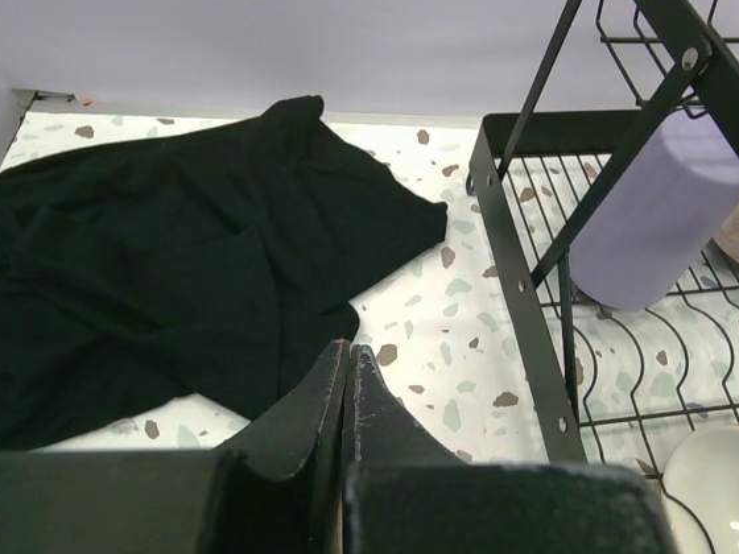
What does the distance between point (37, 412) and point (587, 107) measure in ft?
1.806

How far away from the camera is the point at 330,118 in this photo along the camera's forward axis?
0.506m

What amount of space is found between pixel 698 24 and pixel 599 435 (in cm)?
27.1

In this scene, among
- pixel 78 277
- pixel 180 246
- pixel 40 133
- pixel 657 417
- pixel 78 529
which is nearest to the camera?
pixel 78 529

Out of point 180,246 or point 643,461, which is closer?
point 643,461

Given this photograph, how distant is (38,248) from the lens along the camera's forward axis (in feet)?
1.062

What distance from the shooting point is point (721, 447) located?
0.295 m

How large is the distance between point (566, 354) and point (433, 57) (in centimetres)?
31.2

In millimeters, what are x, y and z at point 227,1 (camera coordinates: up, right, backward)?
(232, -120, -431)

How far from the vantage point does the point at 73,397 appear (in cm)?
34.1

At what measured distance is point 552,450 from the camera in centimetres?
31.9

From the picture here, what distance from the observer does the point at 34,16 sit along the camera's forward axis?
1.460 ft

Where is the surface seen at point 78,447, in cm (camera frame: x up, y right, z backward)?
(-11.2, -19.1, -33.9)

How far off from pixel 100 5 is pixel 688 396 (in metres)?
0.567

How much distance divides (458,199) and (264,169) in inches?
6.78

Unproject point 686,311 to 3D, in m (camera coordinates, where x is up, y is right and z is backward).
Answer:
(-0.028, 0.256, -0.407)

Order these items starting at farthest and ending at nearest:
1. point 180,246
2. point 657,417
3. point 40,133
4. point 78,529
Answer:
1. point 40,133
2. point 180,246
3. point 657,417
4. point 78,529

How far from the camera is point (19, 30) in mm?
458

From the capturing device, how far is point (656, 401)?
370 millimetres

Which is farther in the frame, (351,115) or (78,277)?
(351,115)

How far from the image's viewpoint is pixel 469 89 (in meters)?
0.509

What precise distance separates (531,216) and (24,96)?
51.3 cm
